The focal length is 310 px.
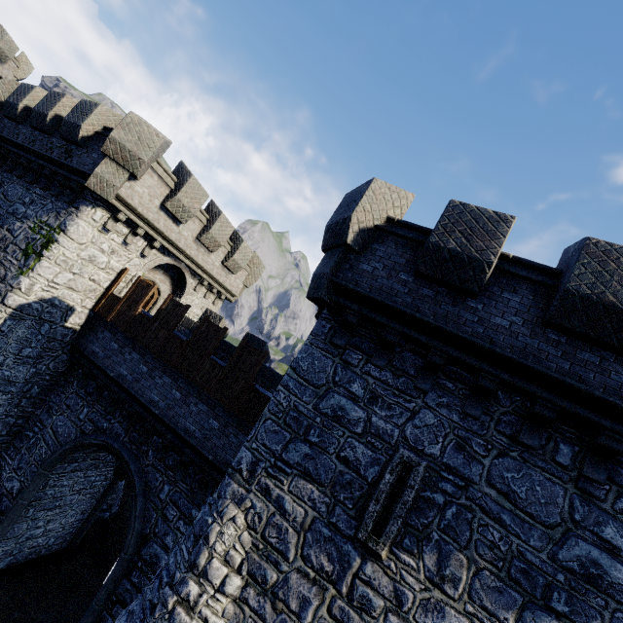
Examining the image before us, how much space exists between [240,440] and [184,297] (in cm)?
1000

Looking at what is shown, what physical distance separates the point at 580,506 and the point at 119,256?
16.0 meters

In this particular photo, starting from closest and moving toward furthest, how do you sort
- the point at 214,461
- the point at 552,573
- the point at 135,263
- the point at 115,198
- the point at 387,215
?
the point at 552,573 → the point at 387,215 → the point at 214,461 → the point at 115,198 → the point at 135,263

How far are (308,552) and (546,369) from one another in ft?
18.4

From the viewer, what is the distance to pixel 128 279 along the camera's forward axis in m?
14.0

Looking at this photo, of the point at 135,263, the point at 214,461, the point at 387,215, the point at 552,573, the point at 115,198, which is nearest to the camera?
the point at 552,573

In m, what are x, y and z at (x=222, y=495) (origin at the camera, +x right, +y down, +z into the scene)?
(-1.93, 4.01, 6.77)

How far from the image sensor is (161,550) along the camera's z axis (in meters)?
9.75

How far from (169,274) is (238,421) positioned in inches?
397

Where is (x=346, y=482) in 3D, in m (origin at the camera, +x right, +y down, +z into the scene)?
(0.69, 3.43, 6.25)

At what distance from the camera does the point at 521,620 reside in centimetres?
496

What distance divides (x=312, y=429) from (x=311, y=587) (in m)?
2.73

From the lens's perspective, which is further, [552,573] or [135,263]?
[135,263]

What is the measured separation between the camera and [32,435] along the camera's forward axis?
12477mm

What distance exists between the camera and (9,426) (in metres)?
12.4

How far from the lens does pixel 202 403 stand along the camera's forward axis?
1064cm

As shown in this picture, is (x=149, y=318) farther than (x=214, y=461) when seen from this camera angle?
Yes

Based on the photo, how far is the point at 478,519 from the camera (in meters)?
5.54

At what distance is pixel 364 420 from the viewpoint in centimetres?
659

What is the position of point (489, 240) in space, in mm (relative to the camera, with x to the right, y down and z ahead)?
(3571, -1419, 6262)

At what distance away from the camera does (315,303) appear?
8000 mm

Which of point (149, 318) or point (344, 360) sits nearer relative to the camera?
point (344, 360)

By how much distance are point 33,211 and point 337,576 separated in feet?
52.0
